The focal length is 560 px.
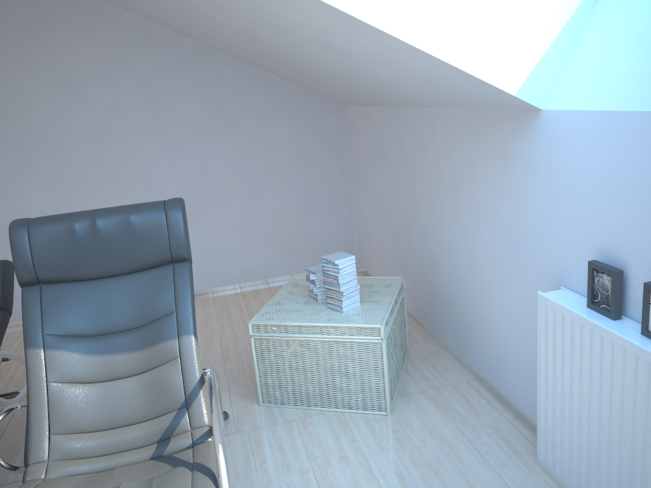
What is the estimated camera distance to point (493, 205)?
9.03 ft

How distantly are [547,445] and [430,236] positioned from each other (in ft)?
4.97

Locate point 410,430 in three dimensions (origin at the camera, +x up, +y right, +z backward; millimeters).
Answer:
(-925, 421, -2794)

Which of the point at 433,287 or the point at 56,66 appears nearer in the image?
the point at 433,287

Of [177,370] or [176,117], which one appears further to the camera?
[176,117]

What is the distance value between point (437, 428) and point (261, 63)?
117 inches

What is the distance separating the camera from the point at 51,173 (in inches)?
179

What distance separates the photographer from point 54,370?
89.1 inches

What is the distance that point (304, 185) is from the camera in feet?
16.6

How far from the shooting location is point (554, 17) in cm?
218

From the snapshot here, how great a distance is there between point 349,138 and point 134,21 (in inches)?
78.0

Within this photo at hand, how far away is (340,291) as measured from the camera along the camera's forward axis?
2976 mm

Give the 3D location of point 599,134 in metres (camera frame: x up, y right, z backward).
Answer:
(0.38, 0.96, -1.97)

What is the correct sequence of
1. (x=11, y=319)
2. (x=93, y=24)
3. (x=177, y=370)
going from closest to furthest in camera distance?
(x=177, y=370) → (x=93, y=24) → (x=11, y=319)

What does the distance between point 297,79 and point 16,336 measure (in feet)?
9.96

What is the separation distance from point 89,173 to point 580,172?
3.83m

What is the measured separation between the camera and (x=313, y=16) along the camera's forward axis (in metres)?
2.23

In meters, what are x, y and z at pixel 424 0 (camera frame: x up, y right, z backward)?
(0.88, 0.36, -2.05)

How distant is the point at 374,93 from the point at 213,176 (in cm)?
184

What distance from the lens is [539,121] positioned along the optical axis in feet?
7.52

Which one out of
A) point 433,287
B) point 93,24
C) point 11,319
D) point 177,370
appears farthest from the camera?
point 11,319

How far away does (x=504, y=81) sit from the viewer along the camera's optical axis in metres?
2.20

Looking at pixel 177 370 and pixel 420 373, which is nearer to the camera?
pixel 177 370
